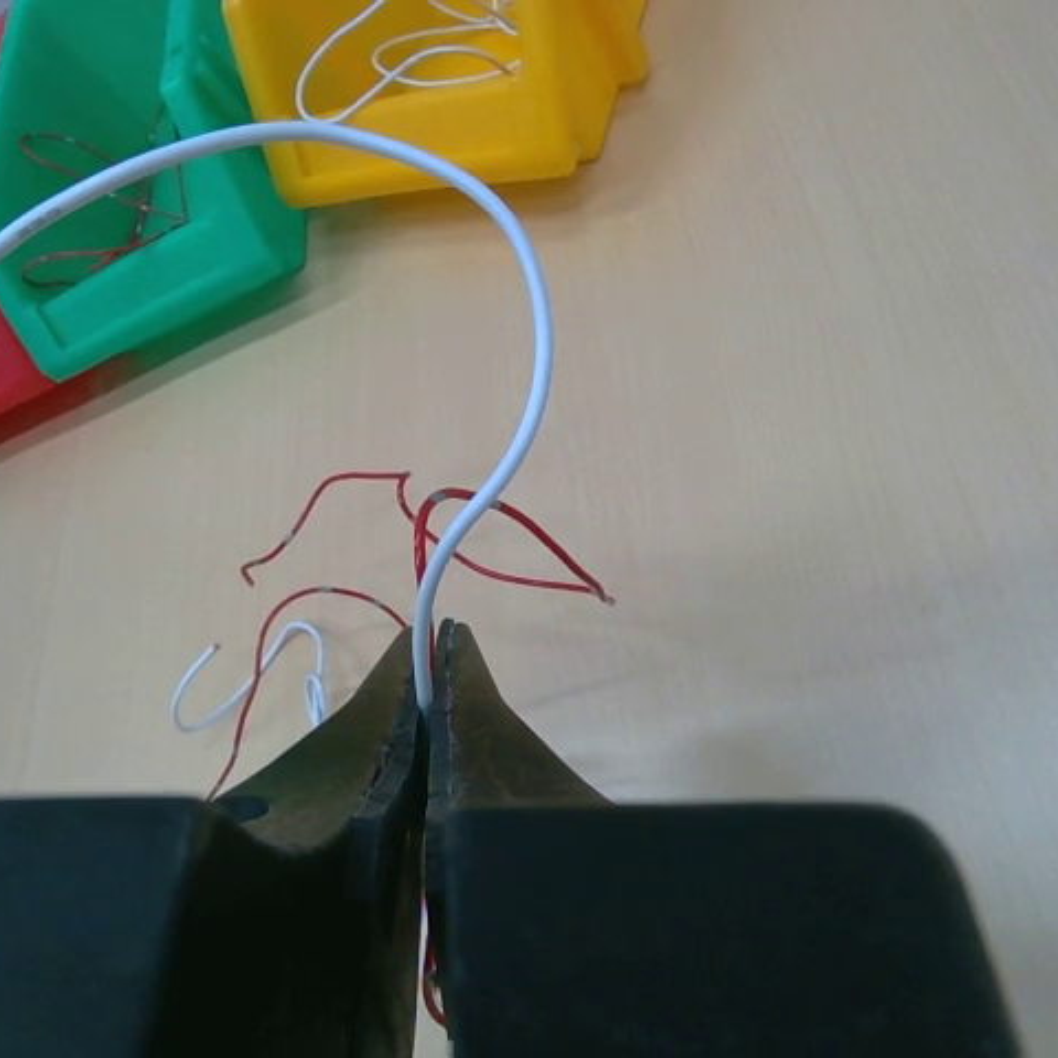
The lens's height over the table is 199 mm.
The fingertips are 77 mm off the table.
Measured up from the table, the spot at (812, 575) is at 0 mm.
